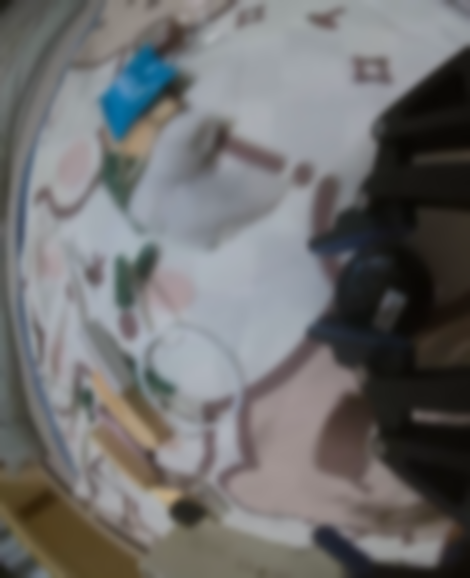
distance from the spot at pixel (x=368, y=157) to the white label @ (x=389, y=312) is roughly 3.0 inches
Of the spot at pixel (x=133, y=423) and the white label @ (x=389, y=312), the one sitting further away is the spot at pixel (x=133, y=423).
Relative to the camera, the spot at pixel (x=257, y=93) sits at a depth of 4.4 inches.
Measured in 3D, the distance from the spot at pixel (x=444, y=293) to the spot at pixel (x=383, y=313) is 1.5 inches.
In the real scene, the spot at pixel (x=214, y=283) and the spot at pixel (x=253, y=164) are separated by 2.7 inches, point to point.
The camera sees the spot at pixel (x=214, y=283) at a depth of 5.6 inches.
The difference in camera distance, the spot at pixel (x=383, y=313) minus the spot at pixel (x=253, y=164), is -1.0 inches.
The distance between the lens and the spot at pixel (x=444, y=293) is 3.6 inches.
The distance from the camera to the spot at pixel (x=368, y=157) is 3.8 inches.
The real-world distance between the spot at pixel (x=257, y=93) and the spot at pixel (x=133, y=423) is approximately 10.1 inches.
